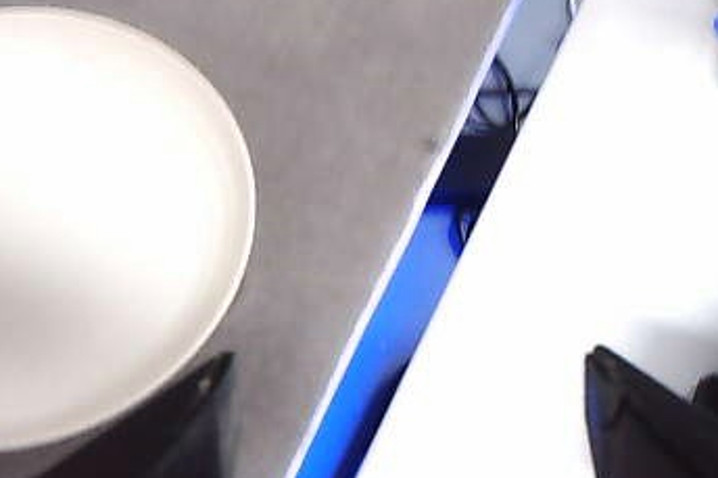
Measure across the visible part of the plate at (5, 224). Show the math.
Physical span ≈ 19.9 cm
Edges: (3, 9), (3, 449)
Span in the image = 449 - 9 = 440 px
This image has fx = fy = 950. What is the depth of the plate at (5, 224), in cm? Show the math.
Depth = focal length × physical span / span in the image = 950 × 19.9 / 440 = 43.0 cm
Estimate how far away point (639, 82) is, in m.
0.492
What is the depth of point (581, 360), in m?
0.432
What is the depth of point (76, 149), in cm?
43.5
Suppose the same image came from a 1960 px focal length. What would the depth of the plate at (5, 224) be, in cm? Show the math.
Depth = focal length × physical span / span in the image = 1960 × 19.9 / 440 = 88.6 cm
